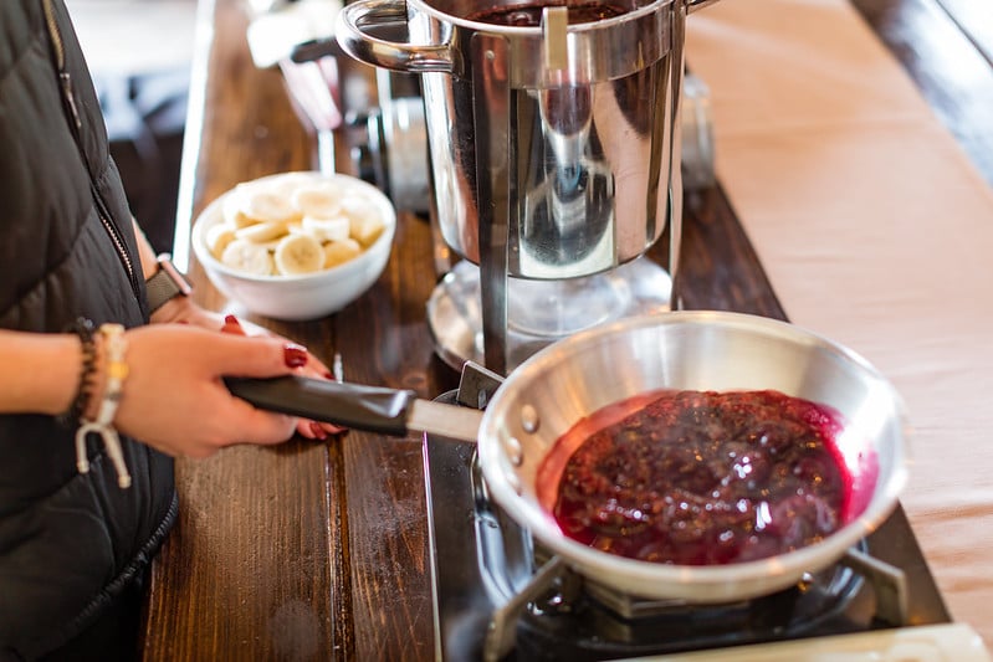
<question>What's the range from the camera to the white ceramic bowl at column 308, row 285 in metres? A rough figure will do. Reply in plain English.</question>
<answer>1.12 metres from the camera.</answer>
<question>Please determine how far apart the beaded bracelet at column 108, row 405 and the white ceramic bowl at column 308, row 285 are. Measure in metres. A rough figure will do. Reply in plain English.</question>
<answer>It's about 0.30 metres.</answer>
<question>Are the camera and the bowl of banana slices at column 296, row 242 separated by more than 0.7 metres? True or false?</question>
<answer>true</answer>
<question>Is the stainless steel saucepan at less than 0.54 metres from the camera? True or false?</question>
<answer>false</answer>
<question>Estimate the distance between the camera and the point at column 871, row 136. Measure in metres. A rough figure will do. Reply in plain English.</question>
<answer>The camera is 1.36 metres from the point at column 871, row 136.</answer>
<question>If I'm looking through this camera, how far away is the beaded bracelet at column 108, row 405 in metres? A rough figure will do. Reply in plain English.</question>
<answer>It's roughly 0.83 metres from the lens.</answer>
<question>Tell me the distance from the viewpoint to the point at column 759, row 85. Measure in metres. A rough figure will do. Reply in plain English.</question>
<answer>I'd say 1.47 metres.</answer>
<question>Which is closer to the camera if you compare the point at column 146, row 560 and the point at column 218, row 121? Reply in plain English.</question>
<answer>The point at column 146, row 560, by the look of it.</answer>
